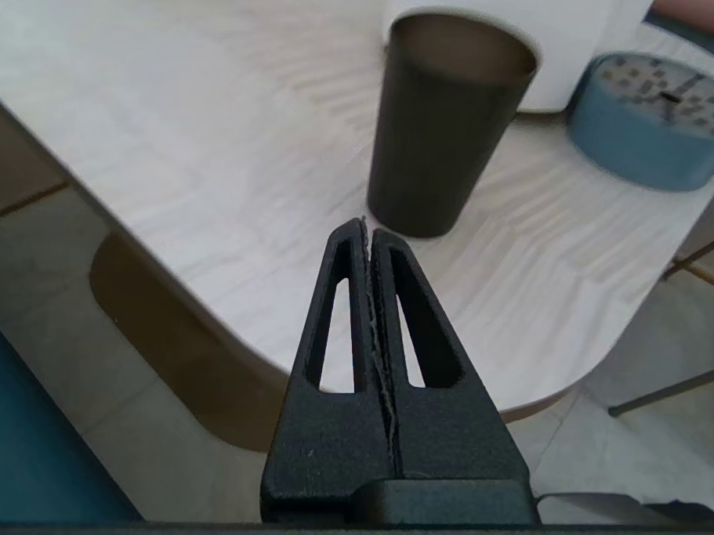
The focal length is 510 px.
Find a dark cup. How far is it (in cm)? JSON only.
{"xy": [446, 150], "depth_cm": 27.9}
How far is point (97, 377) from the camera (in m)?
1.053
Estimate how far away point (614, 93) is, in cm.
39.3
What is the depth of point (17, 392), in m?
0.540
